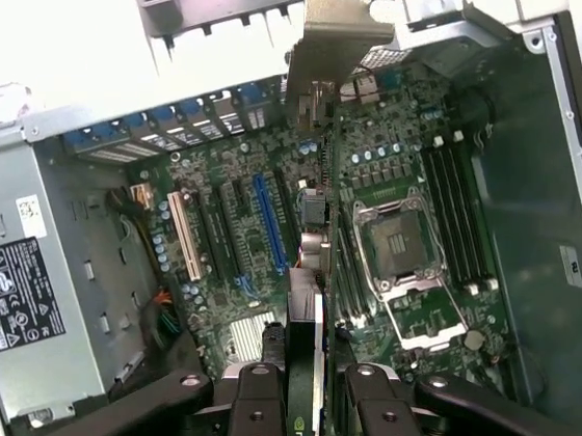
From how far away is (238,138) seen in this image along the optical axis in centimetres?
39.4

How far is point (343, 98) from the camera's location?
1.202 feet

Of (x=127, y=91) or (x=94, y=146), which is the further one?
(x=94, y=146)

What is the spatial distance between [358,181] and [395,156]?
4.5 cm

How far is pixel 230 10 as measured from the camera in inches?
15.74

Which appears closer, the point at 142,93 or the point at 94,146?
the point at 142,93

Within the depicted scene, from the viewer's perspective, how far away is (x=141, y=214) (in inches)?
15.13

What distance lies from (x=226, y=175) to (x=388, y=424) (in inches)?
13.18

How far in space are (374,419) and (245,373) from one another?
36 millimetres

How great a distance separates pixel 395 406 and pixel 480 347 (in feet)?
1.22

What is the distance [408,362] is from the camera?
40.6 centimetres

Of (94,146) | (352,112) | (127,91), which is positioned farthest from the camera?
(352,112)

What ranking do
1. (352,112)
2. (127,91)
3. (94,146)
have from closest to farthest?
(127,91)
(94,146)
(352,112)

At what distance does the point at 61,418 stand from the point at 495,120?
0.39 m

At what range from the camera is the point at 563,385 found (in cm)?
34.5

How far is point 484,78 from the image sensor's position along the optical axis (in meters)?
0.34

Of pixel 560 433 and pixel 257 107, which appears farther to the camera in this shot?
pixel 257 107

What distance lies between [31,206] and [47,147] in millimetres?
41

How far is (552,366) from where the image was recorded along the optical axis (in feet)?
1.17

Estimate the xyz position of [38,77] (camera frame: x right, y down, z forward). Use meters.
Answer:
(-0.253, -0.141, 0.401)

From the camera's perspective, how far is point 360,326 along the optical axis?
40.5cm

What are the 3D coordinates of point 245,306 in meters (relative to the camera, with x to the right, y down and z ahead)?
(-0.044, 0.087, 0.400)

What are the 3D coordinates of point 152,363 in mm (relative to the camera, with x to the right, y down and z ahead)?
(-103, 108, 301)
